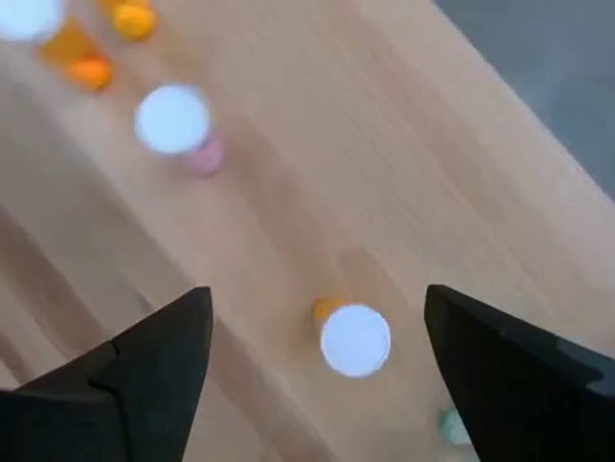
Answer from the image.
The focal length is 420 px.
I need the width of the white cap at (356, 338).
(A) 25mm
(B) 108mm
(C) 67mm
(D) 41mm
(A)
